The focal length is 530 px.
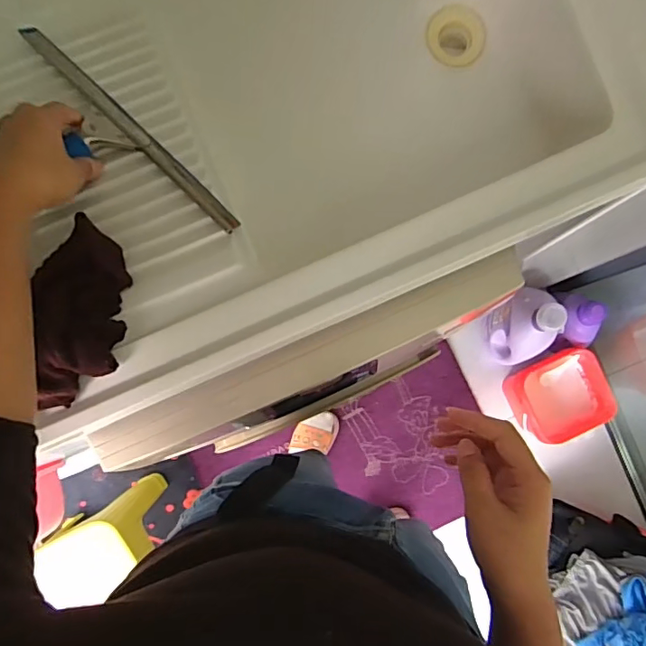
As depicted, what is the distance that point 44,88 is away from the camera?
637mm

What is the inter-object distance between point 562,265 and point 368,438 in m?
0.697

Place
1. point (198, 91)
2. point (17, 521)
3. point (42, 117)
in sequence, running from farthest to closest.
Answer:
1. point (198, 91)
2. point (42, 117)
3. point (17, 521)

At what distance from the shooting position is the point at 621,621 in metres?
1.183

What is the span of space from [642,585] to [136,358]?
1322mm

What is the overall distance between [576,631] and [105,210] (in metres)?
1.406

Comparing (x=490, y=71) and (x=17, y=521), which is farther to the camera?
(x=490, y=71)

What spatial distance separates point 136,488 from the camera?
4.549ft

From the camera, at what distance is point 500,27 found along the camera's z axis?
71.7cm

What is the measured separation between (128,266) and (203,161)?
14.1 centimetres

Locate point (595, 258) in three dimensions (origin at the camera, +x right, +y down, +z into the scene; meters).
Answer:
(0.605, -0.128, 1.196)

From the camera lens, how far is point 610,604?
47.78 inches

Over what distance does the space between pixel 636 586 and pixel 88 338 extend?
4.484 feet

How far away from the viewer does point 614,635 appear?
3.851ft

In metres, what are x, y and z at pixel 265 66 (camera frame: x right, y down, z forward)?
(-0.084, -0.359, 0.838)

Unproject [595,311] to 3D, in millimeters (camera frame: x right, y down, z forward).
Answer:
(677, -15, 1319)

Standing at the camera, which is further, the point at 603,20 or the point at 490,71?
the point at 490,71

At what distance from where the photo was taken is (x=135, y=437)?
2.193ft

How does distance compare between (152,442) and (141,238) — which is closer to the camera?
(141,238)

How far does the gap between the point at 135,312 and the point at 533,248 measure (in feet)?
3.572

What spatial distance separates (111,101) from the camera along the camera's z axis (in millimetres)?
624

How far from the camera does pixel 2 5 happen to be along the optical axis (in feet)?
2.174

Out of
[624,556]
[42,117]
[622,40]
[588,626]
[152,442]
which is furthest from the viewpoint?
[624,556]
